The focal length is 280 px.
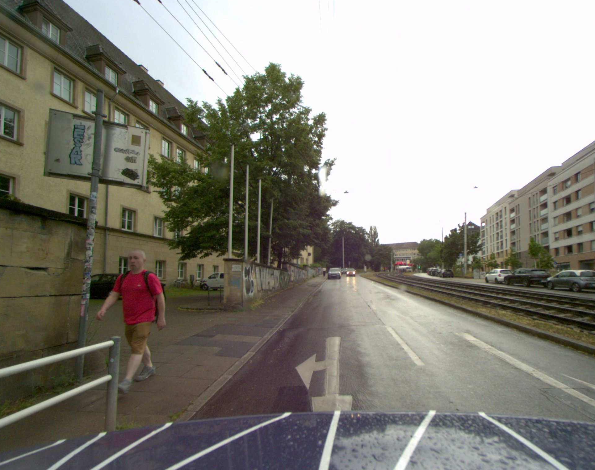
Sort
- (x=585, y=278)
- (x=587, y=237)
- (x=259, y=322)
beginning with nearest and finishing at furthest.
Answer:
(x=259, y=322) → (x=585, y=278) → (x=587, y=237)

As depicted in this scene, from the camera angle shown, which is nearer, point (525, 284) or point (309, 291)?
point (309, 291)

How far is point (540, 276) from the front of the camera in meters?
19.7

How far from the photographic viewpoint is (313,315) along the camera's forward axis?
9942 mm

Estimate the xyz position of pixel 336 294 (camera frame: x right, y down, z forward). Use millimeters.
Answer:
(2498, 3706, 16908)

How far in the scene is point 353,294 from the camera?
1657cm

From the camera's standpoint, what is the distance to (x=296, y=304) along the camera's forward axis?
489 inches

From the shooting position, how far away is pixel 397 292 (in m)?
16.9

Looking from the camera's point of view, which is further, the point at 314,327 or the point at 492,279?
the point at 492,279

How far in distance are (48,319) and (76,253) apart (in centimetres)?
88

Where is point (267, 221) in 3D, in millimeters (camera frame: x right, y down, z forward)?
(-1827, -811, 19567)

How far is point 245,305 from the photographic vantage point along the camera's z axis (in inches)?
422

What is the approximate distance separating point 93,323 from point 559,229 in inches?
2552

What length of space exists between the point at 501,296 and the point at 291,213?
13.3 m

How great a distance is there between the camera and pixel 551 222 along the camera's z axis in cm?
4769

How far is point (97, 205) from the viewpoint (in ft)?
74.9

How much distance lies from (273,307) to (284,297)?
3.25 m

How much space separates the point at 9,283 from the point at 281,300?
425 inches

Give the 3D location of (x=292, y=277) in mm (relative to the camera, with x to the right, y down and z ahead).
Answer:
(-265, 3290, 21464)

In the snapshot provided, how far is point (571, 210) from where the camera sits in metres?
42.4

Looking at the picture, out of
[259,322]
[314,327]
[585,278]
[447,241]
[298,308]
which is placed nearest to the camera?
[314,327]

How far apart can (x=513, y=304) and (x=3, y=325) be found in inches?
563

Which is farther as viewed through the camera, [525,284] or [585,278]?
[525,284]
